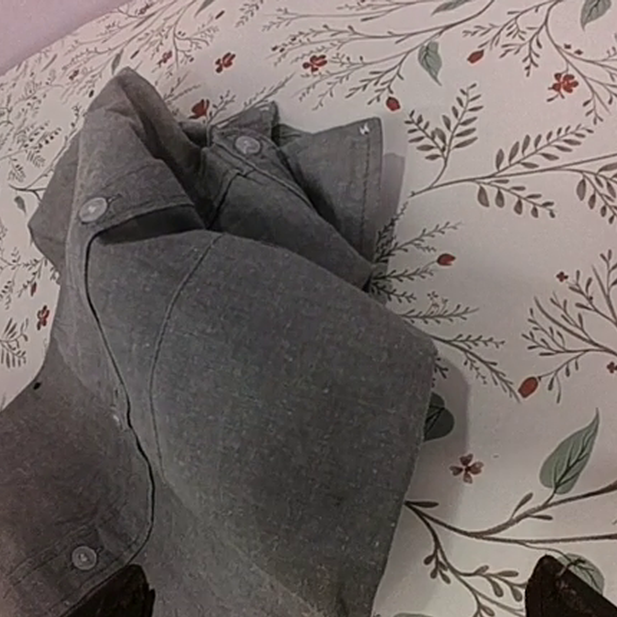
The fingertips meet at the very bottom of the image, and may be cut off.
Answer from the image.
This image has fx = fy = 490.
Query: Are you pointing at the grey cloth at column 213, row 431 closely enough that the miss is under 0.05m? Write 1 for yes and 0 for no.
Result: 1
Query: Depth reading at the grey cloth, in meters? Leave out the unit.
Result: 0.135
